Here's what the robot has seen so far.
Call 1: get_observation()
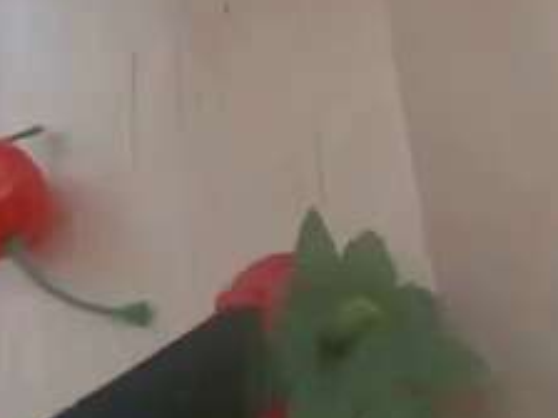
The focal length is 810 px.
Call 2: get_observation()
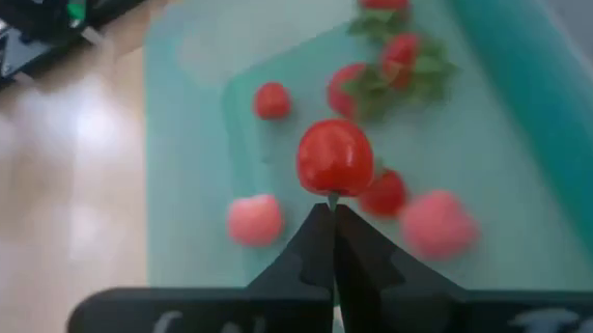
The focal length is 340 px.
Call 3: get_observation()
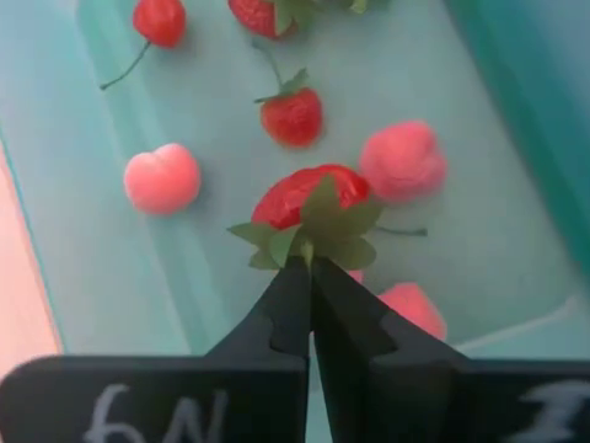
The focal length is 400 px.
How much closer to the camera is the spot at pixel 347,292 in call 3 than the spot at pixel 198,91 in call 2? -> 18.8 cm
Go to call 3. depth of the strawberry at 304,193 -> 12.2 cm
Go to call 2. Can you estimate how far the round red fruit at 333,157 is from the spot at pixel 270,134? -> 13.7 cm
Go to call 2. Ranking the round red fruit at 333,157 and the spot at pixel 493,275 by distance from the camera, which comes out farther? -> the spot at pixel 493,275
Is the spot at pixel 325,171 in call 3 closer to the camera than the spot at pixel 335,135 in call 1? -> yes
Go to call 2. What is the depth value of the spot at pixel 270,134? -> 23.0 cm
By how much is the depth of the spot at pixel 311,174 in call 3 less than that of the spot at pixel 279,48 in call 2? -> 12.4 cm
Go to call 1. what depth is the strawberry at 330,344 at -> 11.8 cm
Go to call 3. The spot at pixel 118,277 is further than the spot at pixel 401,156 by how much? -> 3.5 cm
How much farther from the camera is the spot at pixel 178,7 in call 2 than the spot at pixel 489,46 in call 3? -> 15.2 cm
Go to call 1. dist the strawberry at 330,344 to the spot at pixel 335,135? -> 4.7 cm
